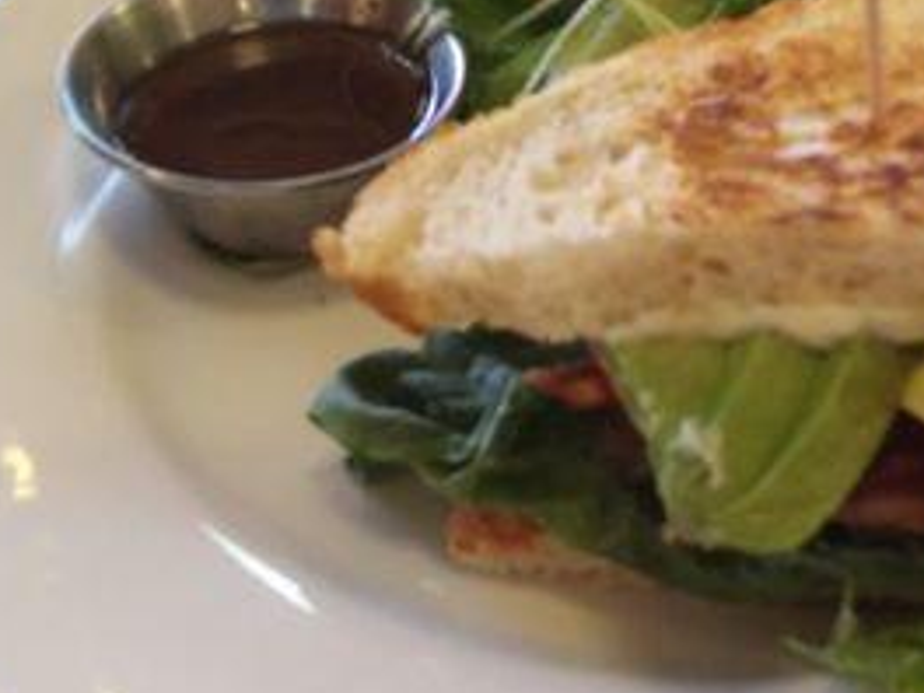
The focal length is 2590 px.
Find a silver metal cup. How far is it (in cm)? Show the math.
Position in the image: (246, 12)
Edge pixels: (64, 110), (463, 64)
Size in pixels = sqrt((463 - 64)**2 + (110 - 64)**2) = 402 px
Physical size ~ 6.7 cm
Depth = focal length * physical size / size in pixels = 2590 * 6.7 / 402 = 43.2 cm
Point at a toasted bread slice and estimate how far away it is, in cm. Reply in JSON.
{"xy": [915, 197], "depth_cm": 33.9}
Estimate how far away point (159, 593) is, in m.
0.345
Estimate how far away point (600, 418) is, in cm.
36.4
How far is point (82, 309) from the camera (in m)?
0.396
